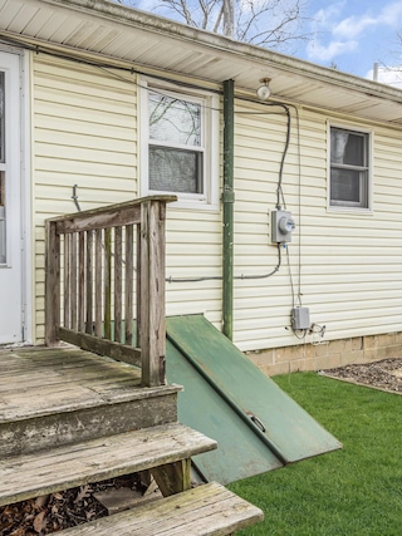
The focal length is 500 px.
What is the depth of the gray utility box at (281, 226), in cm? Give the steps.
Edges: (282, 209), (282, 244)
Physical size ~ 35.6 cm
Size in pixels = 244 - 209 = 35 px
Distance = focal length * physical size / size in pixels = 500 * 35.6 / 35 = 508.6 cm
